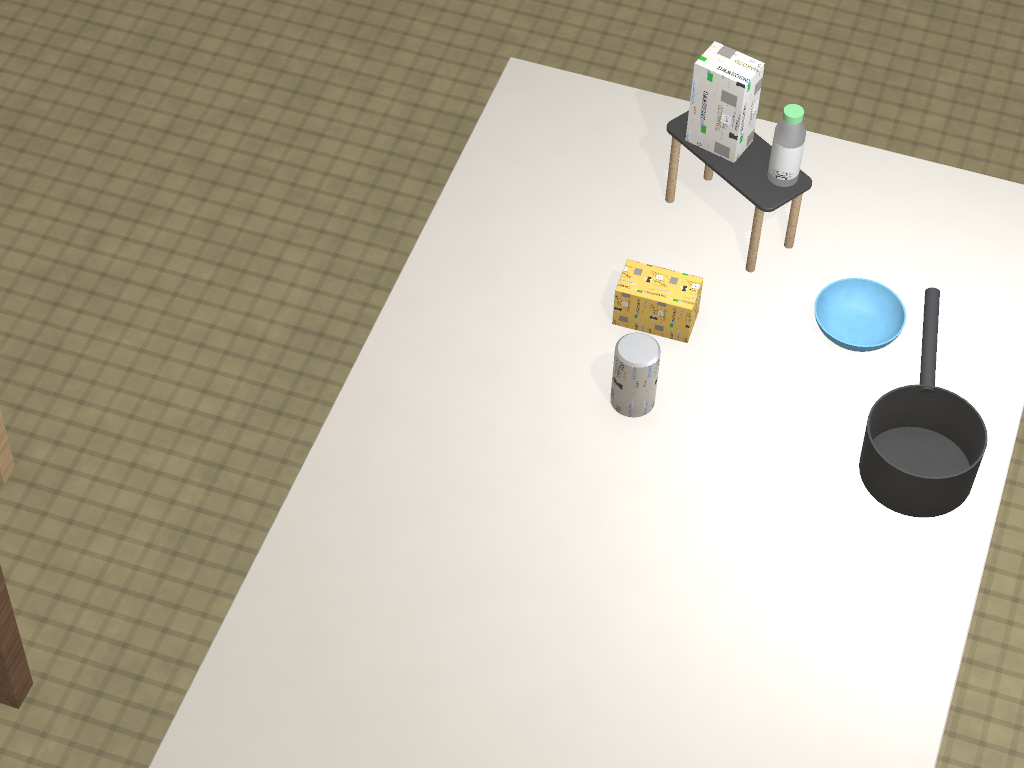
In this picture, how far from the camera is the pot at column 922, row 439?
3.17 meters
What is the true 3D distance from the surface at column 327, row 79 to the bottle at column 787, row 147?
1.61 meters
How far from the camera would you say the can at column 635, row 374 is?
3.11 meters
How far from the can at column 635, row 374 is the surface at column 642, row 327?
0.19 meters
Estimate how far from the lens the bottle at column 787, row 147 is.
3.22 meters
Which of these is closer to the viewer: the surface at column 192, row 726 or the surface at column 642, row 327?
The surface at column 192, row 726
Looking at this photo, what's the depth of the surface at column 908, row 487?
3.04 meters
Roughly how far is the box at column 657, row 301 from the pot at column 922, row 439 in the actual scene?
0.44 meters
